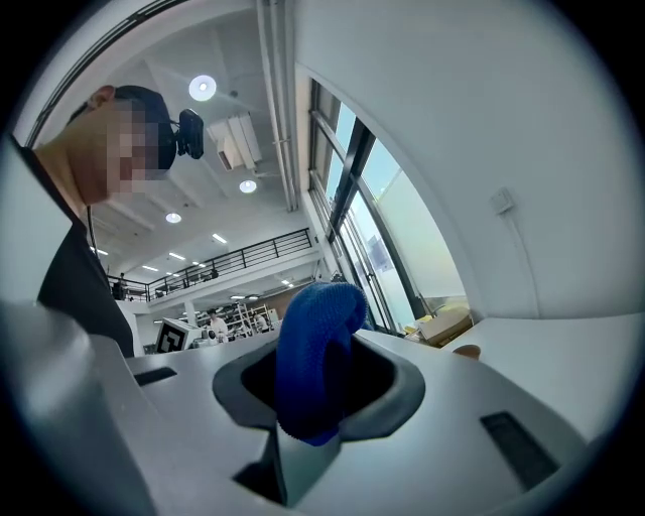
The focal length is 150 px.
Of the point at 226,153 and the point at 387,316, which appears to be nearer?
the point at 387,316

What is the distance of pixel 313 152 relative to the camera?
3.48 metres

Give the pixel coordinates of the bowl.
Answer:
[465, 350]

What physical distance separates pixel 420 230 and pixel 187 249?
23.075 ft

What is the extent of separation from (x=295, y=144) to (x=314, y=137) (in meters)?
0.48

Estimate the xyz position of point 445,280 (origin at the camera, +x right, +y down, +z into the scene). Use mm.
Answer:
(1095, 230, 1123)

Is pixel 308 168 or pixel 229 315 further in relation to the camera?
pixel 229 315

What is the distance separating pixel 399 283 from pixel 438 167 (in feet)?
4.92

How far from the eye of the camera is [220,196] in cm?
492.3

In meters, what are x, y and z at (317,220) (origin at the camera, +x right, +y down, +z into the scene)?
(-0.141, -1.067, 4.598)

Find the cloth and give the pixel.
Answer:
[316, 352]

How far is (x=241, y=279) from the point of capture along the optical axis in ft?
15.77

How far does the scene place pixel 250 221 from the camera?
533.5cm

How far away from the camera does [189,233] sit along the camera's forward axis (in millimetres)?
4785

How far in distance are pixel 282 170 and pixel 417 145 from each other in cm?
415.7

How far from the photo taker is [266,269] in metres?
4.96

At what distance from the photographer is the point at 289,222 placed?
18.419 ft

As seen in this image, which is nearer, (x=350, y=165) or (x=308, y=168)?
(x=350, y=165)

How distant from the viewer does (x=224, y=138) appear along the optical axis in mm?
2694
